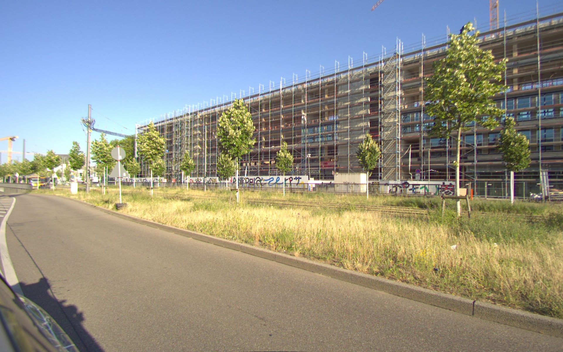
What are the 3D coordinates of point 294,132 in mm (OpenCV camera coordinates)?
(3442, -8411, 59010)

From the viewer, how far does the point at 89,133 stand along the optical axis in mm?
32128

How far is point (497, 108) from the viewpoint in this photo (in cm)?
768

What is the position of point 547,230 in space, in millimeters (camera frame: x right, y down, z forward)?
(6621, 1314, 7181)

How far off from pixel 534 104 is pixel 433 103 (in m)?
36.0

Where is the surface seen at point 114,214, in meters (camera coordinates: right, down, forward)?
(-6.76, 1.60, 12.14)

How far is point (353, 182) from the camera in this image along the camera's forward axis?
4296cm

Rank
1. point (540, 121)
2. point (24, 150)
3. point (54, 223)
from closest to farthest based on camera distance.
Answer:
point (54, 223)
point (540, 121)
point (24, 150)

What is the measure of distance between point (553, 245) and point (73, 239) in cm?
1118

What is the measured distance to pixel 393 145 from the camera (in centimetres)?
4516

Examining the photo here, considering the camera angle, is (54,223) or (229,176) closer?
(54,223)

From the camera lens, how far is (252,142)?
15896mm

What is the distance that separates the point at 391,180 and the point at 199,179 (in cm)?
4677

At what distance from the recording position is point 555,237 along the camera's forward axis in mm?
7241

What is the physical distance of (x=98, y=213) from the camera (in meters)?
13.5

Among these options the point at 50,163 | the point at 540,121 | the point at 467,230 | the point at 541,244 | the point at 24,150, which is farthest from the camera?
the point at 24,150

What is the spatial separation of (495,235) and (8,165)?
90982 millimetres

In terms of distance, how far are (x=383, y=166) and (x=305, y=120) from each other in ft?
66.0

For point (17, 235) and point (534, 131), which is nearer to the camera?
point (17, 235)

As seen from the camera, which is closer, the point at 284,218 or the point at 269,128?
the point at 284,218

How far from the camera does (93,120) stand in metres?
31.9

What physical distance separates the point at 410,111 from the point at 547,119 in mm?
15143

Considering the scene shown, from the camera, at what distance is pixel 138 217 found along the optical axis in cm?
1059
